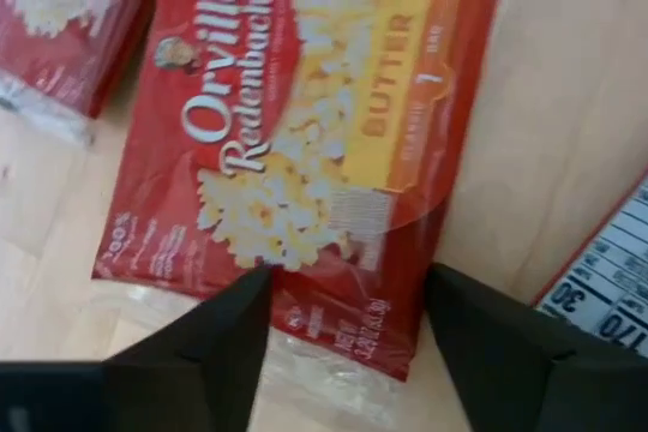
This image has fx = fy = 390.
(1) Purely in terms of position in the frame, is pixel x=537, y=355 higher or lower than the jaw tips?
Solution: Lower.
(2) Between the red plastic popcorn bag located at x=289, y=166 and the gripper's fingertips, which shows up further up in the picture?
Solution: The red plastic popcorn bag located at x=289, y=166.
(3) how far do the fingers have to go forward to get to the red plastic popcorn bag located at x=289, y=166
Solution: Approximately 0.006 metres.
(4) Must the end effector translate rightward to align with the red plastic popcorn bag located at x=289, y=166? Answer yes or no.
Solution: no
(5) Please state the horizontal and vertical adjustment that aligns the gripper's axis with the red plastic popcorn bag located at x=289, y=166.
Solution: 0.017 metres to the left / 0.033 metres up.
